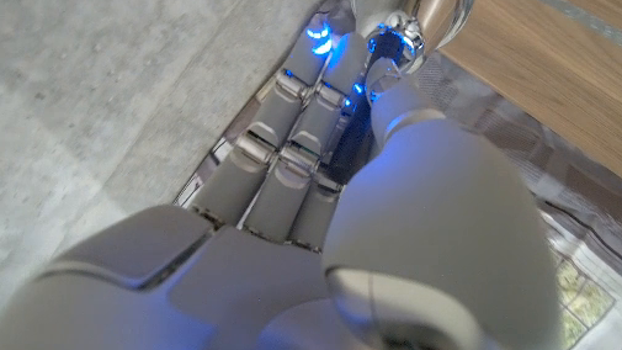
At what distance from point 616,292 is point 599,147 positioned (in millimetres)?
259

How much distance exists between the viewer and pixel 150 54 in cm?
49.6

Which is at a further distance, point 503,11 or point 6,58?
point 503,11

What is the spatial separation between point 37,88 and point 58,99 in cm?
2.8

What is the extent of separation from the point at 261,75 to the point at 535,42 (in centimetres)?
60.3

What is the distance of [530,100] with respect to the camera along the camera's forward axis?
0.56m

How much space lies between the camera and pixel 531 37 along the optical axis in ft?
1.47

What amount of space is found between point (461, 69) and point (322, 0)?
1.334 ft

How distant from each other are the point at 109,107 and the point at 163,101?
97 millimetres

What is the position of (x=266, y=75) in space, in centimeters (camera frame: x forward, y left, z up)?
(77.2, 12.0, 25.3)

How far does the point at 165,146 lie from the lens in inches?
25.77

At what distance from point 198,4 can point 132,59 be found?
0.14m

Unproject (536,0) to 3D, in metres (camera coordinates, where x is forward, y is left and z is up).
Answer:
(0.395, -0.337, 0.240)

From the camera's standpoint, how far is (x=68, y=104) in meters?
0.45

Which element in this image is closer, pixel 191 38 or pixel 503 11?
pixel 503 11

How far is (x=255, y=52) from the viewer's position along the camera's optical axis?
691 millimetres

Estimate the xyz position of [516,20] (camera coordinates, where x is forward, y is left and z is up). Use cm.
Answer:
(44.3, -34.4, 23.8)

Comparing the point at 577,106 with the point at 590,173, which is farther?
the point at 590,173

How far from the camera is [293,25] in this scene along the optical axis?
737 millimetres

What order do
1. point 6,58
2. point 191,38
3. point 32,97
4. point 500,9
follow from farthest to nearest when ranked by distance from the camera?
point 191,38
point 500,9
point 32,97
point 6,58

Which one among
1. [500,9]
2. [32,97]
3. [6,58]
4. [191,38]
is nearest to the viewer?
[6,58]

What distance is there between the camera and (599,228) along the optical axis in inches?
19.63

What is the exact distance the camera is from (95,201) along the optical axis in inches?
23.48
